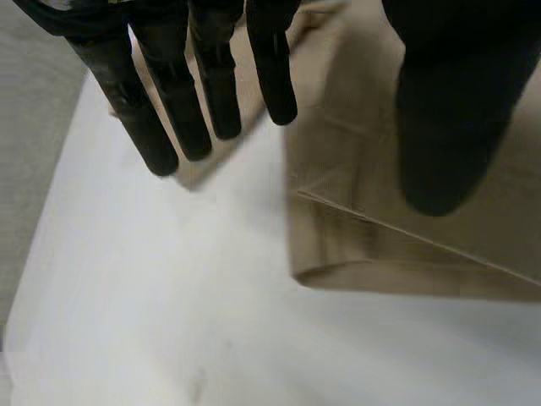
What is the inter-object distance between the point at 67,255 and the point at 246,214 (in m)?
0.389

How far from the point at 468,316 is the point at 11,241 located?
29.99 inches

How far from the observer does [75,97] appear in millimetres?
655

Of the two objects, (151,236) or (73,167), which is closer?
(151,236)

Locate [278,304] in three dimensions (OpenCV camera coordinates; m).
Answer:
(0.005, 0.067, 0.225)

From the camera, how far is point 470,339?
0.496ft

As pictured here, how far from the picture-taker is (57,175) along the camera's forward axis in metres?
0.639

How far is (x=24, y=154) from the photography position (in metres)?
0.616

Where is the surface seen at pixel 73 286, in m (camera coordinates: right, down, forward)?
(-0.278, 0.114, 0.464)

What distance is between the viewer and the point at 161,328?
30.5cm

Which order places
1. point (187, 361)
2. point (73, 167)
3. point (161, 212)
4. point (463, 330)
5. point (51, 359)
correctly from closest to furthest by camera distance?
point (463, 330) < point (187, 361) < point (161, 212) < point (51, 359) < point (73, 167)

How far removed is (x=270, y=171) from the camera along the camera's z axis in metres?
0.260

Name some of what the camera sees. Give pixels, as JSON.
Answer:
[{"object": "tan cloth", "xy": [406, 245]}]

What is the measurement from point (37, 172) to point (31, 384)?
374mm

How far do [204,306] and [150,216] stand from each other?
0.137 m

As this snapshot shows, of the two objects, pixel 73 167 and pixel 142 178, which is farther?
pixel 73 167

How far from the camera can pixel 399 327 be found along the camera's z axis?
17.2cm

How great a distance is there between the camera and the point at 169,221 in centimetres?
33.7
